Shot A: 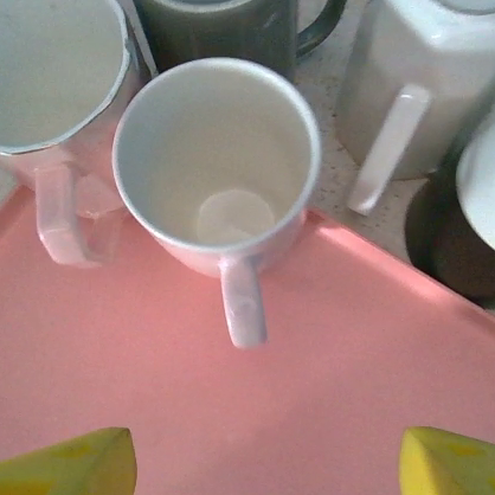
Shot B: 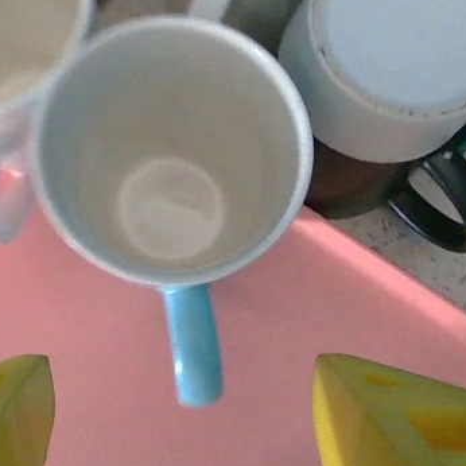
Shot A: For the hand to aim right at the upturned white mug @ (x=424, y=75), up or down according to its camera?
up
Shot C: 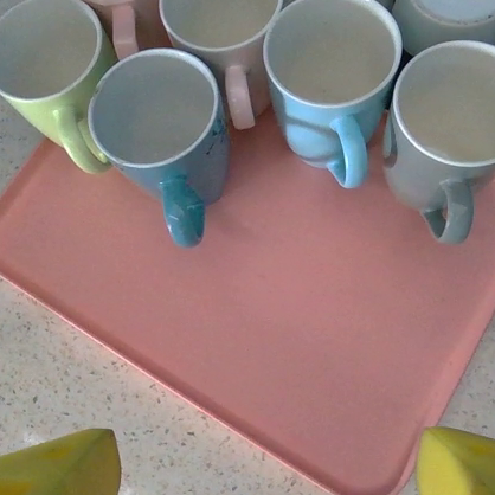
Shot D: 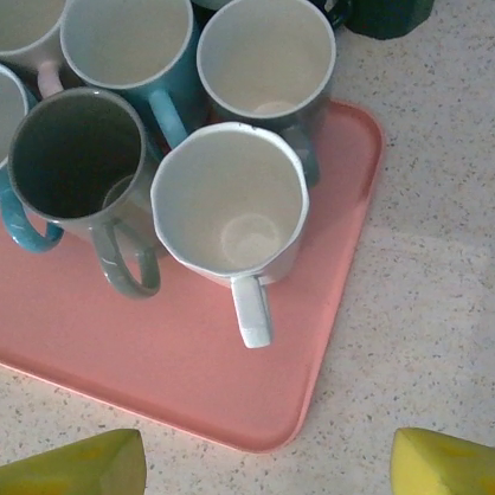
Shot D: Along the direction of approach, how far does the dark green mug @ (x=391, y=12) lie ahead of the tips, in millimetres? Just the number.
328
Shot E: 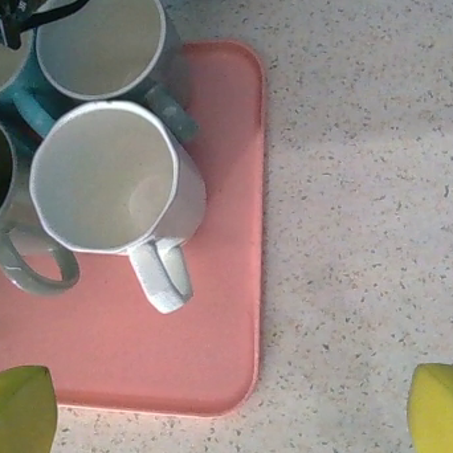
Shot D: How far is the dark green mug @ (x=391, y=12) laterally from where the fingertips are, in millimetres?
right by 95
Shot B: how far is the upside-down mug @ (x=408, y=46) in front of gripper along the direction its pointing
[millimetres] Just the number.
104
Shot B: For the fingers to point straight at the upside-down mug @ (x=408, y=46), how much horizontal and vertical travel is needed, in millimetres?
right by 74, up by 38
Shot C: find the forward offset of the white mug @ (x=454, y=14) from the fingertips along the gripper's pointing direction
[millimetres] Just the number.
253
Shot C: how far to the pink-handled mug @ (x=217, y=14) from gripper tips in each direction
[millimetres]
left by 32, up by 96, forward by 298
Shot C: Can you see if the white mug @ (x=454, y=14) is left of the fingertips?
No.
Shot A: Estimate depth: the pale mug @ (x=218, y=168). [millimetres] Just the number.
246
